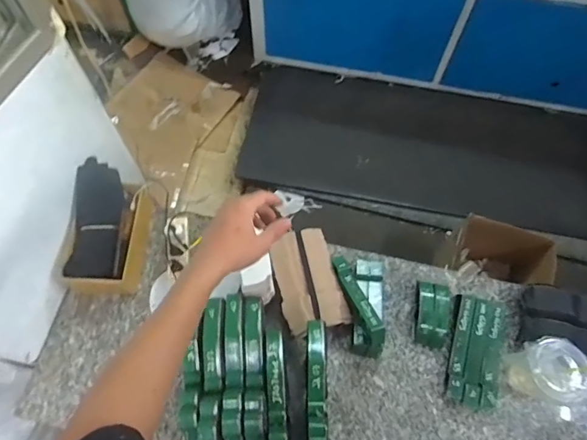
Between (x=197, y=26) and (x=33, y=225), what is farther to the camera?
(x=197, y=26)

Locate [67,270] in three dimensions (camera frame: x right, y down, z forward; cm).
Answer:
(-51.1, 11.4, 98.6)

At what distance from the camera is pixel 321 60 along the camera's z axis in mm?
2273

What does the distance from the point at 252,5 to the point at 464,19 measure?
95.2 cm

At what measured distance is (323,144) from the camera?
8.057ft

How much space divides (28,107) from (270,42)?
1.600m

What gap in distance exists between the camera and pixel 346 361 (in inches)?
40.23

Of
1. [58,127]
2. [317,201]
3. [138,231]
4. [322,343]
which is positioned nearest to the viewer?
[322,343]

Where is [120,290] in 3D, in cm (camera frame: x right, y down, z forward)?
(-42.1, 17.2, 106.1)

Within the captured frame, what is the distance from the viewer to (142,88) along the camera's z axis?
7.106 feet

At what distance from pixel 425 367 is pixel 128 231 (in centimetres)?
76.2

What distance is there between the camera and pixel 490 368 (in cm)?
99.9

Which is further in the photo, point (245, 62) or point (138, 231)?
point (245, 62)

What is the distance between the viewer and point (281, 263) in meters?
1.057

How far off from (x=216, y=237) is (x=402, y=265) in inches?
27.11

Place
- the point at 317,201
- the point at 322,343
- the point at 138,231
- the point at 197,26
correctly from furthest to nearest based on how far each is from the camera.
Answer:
the point at 197,26
the point at 317,201
the point at 138,231
the point at 322,343

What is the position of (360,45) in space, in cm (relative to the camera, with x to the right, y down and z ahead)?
(32.3, -84.4, 213.9)

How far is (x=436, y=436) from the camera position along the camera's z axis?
3.166 ft

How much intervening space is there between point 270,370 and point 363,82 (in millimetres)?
1771

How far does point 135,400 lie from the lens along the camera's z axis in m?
0.425

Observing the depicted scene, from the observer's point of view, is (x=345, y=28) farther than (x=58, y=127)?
Yes

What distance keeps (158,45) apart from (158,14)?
20.3 centimetres

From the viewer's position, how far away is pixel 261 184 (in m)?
2.032
